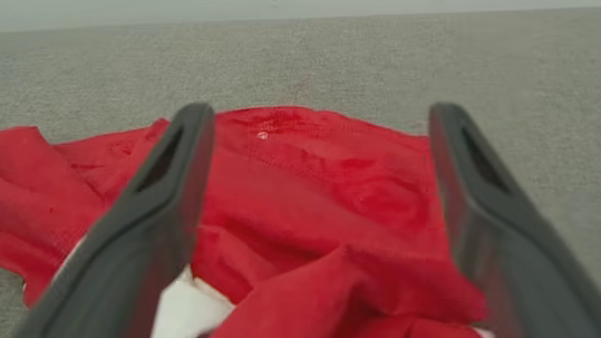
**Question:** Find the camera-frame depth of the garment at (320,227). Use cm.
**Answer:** It's about 23.2 cm away.

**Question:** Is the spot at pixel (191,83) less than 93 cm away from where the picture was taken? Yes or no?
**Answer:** yes

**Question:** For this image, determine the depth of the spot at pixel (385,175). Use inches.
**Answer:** Its depth is about 11.3 in.

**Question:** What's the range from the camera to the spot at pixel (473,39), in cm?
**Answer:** 42.0 cm.

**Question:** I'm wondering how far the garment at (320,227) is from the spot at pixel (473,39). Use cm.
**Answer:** Somewhere around 26.1 cm.

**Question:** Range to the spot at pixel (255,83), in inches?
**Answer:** 15.5 in, roughly.

